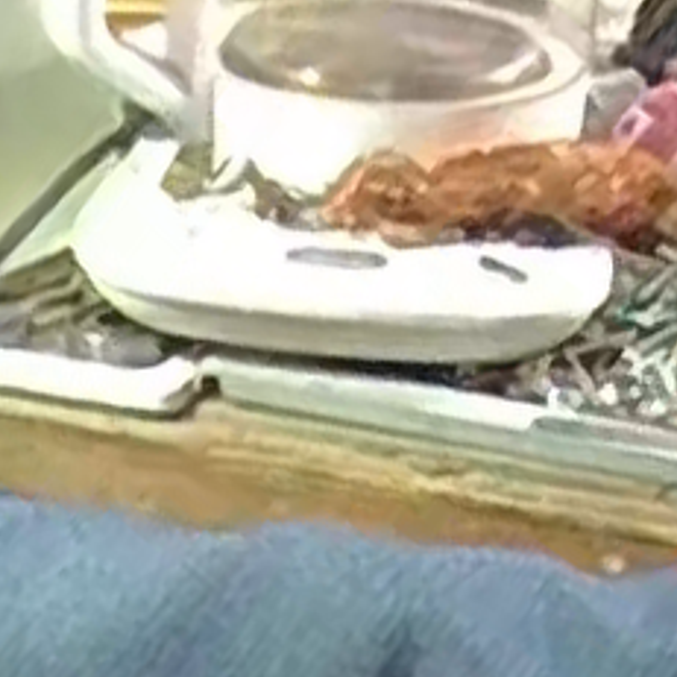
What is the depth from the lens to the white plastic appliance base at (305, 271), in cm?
56.6
